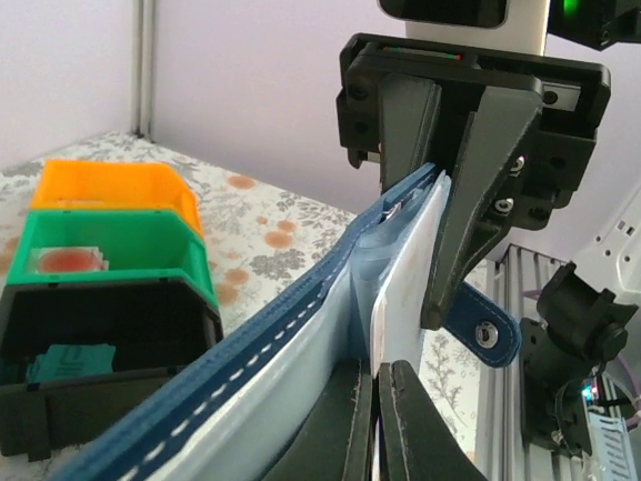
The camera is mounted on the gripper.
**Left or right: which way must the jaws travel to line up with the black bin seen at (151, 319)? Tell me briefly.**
Left!

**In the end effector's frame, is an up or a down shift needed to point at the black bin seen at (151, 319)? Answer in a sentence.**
The gripper should go down.

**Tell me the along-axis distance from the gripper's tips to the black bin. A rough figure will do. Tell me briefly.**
12 inches forward.

